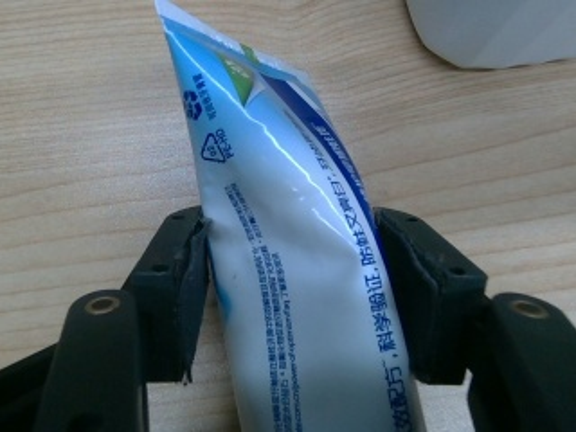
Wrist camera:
Q1. I want to know how far the surface at 6,164 is from the surface at 229,220. Answer in cm. A rough figure will do. Use a full sentence.
A1. The Euclidean distance from the surface at 6,164 to the surface at 229,220 measures 9 centimetres.

Q2. Compare the surface at 33,119 with the surface at 213,141: which one is closer to the camera? Use a full sentence.
A2. Between the surface at 33,119 and the surface at 213,141, the one more in the foreground is the surface at 213,141.

Q3. Depth of the surface at 121,332 from the viewer? Answer in cm. A rough figure will do. Use a full sentence.
A3. The range from the camera to the surface at 121,332 is 6 centimetres.

Q4. Give the depth of the surface at 6,164 relative to the camera. Answer in cm. A rough figure will do. Use a full sentence.
A4. In camera coordinates, the surface at 6,164 has a depth of 12 centimetres.

Q5. Let me know the depth of the surface at 281,87. Answer in cm. A rough figure will do. Use a full sentence.
A5. Relative to the camera, the surface at 281,87 sits at a depth of 8 centimetres.

Q6. Which sits in front relative to the camera, the surface at 229,220 or the surface at 434,153? Use a full sentence.
A6. Of the surface at 229,220 and the surface at 434,153, the lower depth value goes to the surface at 229,220.

